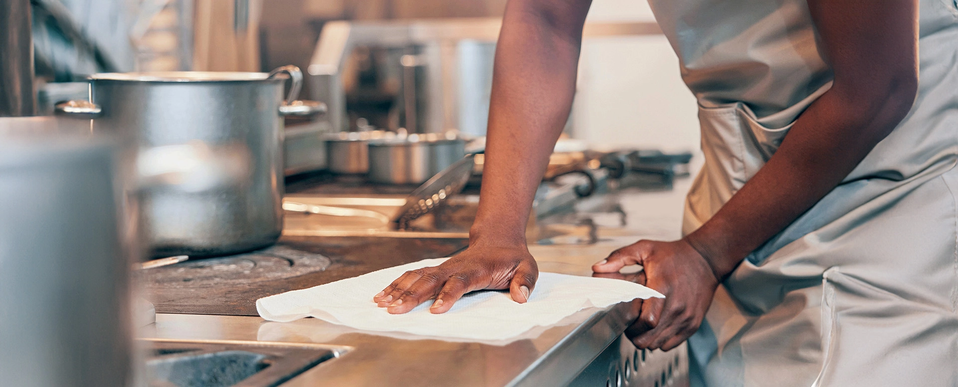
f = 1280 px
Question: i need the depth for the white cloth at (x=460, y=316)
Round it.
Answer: 1.2 metres

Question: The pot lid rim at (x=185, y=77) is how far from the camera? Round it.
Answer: 1.5 metres

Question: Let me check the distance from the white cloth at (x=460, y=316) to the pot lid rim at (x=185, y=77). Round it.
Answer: 0.5 metres

